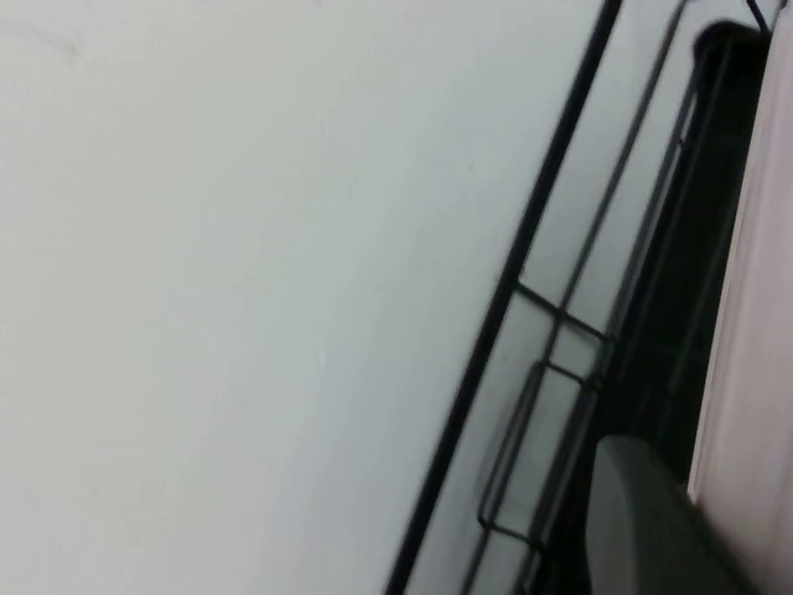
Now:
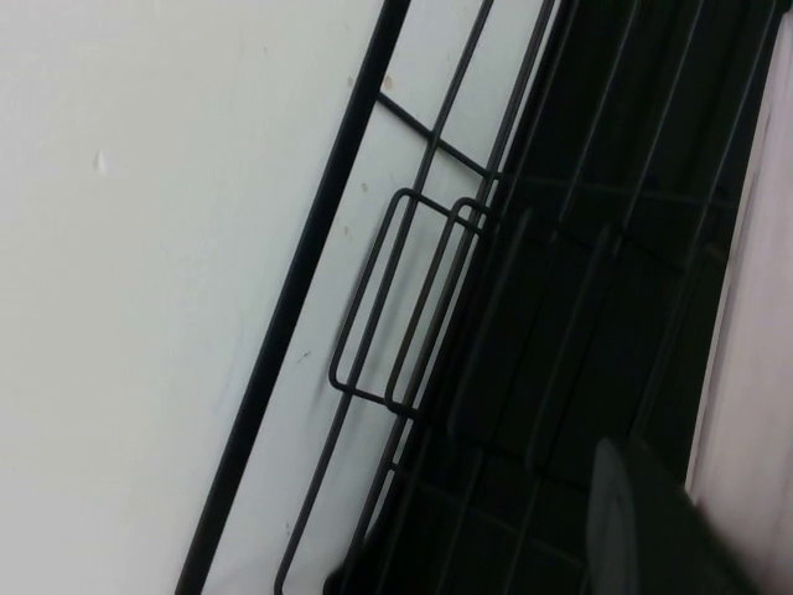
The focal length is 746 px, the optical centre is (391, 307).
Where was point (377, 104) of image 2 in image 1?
[515, 292]
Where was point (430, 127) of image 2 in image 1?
[557, 304]
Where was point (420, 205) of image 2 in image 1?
[548, 369]
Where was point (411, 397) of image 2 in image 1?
[538, 531]
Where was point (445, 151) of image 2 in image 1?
[570, 322]
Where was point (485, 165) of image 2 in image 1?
[604, 331]
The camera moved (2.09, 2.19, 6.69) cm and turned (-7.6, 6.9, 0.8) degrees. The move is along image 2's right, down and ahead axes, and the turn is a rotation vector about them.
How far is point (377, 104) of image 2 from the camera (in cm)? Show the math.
Match in image 1: (515, 292)
Lens distortion: small
Corrected for the turn = (515, 292) rotated by (7.6, -6.9, -0.8) degrees = (424, 192)
Shift in y = 192 - 104 = 88 px
Pixels from centre = 192 - 307 = -115 px
Depth = (focal length * move down - pixels from centre * move ahead) / shift = (746 * 2.19 - (-115) * 6.69) / 88 = (1633.74 - (-769.35)) / 88 = 2403.09 / 88 = 27.3 cm
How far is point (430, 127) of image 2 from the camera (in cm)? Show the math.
Match in image 1: (557, 304)
Lens distortion: small
Corrected for the turn = (557, 304) rotated by (7.6, -6.9, -0.8) degrees = (465, 204)
Shift in y = 204 - 127 = 77 px
Pixels from centre = 204 - 307 = -103 px
Depth = (focal length * move down - pixels from centre * move ahead) / shift = (746 * 2.19 - (-103) * 6.69) / 77 = (1633.74 - (-689.07)) / 77 = 2322.81 / 77 = 30.2 cm
